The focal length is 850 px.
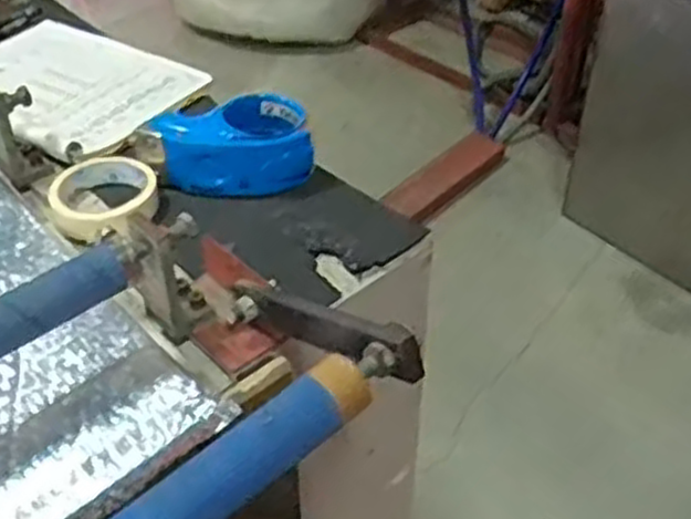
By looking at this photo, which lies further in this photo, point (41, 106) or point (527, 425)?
point (527, 425)

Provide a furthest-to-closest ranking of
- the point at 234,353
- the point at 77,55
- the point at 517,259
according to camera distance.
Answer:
1. the point at 517,259
2. the point at 77,55
3. the point at 234,353

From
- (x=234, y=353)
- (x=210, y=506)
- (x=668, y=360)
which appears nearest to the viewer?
(x=210, y=506)

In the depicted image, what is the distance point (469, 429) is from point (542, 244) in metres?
0.638

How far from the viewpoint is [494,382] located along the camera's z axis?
140.9cm

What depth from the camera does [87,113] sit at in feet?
2.844

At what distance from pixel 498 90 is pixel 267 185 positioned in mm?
1624

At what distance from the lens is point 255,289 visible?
619mm

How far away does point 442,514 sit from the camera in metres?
1.324

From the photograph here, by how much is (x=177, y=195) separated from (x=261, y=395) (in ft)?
0.785

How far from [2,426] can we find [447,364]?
35.89 inches

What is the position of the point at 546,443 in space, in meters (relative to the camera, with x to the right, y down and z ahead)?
(0.317, 0.290, 1.379)

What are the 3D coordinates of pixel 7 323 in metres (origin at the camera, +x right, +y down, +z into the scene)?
(-0.212, 0.040, 0.522)

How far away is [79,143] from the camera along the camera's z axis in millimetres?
809

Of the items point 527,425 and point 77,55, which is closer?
point 77,55

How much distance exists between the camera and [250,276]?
630 mm

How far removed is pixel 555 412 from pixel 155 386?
38.91 inches

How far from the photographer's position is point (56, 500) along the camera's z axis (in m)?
0.535

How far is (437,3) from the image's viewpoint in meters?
2.708

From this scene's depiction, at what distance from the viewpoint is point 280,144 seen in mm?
740

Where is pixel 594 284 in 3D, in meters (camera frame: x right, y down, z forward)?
(0.486, 0.048, 1.700)

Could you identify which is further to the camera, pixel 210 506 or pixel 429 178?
pixel 429 178

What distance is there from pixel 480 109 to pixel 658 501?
108.3 centimetres
